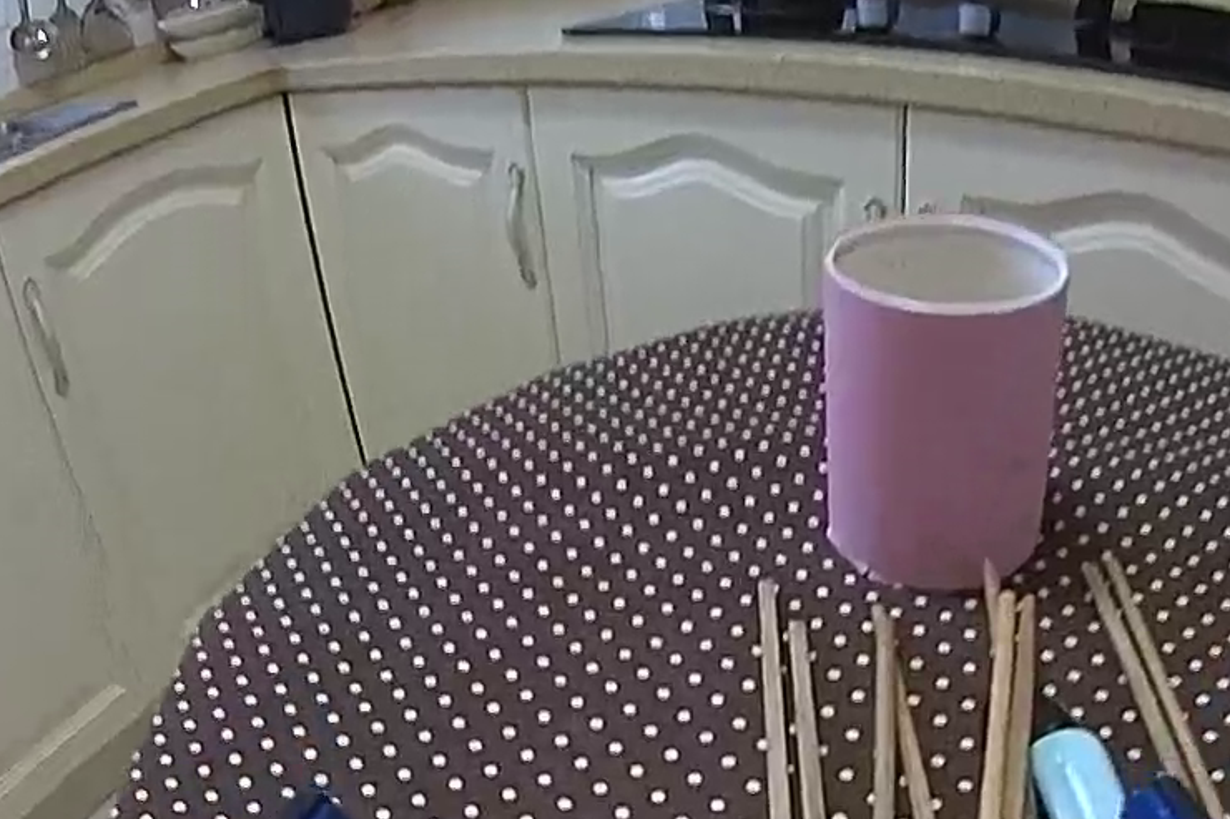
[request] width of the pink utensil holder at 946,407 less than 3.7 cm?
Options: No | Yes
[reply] No
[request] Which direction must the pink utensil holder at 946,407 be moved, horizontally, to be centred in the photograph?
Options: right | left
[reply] left
